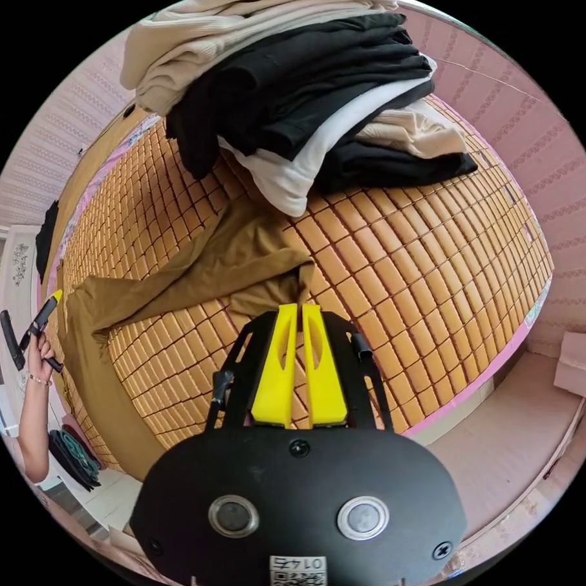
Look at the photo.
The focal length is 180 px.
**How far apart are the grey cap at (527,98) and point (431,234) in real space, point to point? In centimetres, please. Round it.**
The camera can't see the grey cap from here.

